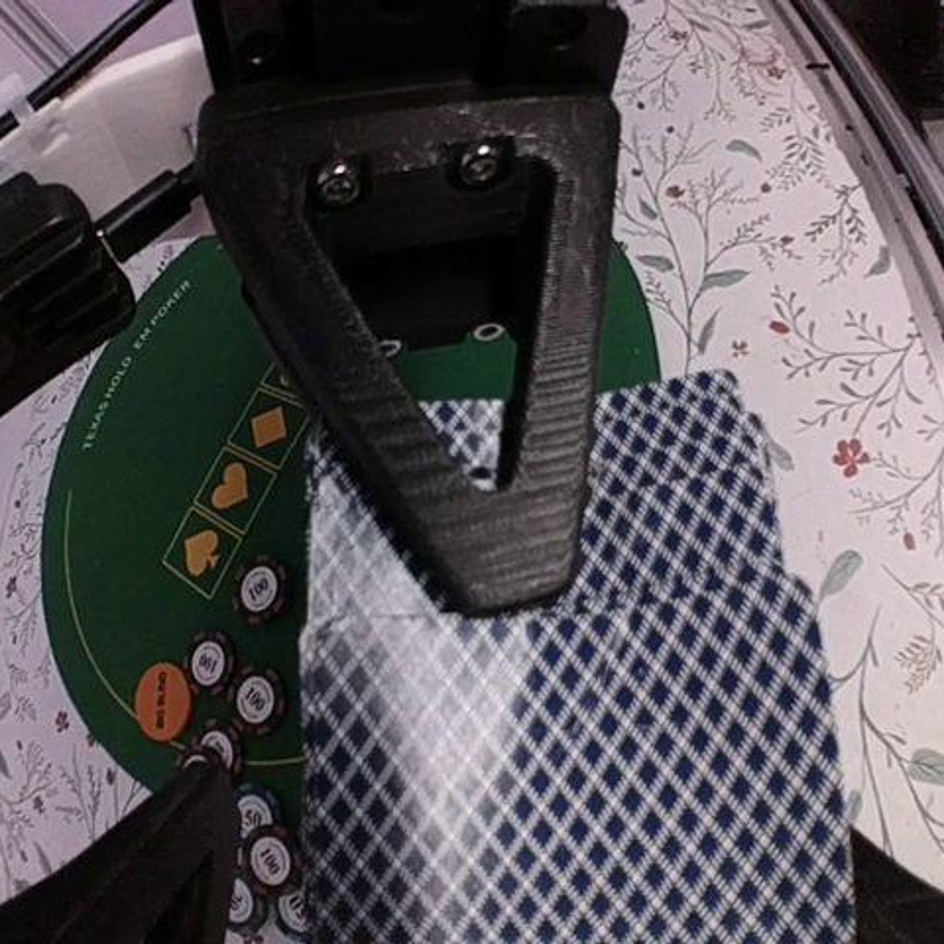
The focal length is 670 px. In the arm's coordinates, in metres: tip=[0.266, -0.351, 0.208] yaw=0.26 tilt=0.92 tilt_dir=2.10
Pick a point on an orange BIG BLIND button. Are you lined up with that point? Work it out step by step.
Orange BIG BLIND button: at (162, 703)
Spot straight below the gripper: (481, 802)
Gap right in the image ≈ -0.278 m
Gap up in the image ≈ 0.026 m
Image right, in the arm's axes = (cos(yaw), sin(yaw)) = (cos(0.26), sin(0.26)) = (0.966, 0.257)
Image up, in the arm's axes = (-sin(yaw), cos(yaw)) = (-0.257, 0.966)
Move = gap right × image right + gap up × image up = -0.278 × (0.966, 0.257) + 0.026 × (-0.257, 0.966) = (-0.275, -0.046) m
Goal = tip + move = (0.266, -0.351) + (-0.275, -0.046) = (-0.009, -0.397) m
Length of the move = √((-0.275)² + (-0.046)²) = 0.279 m
Lined up (within 0.02 m)? 0.279 ≥ 0.02, so no
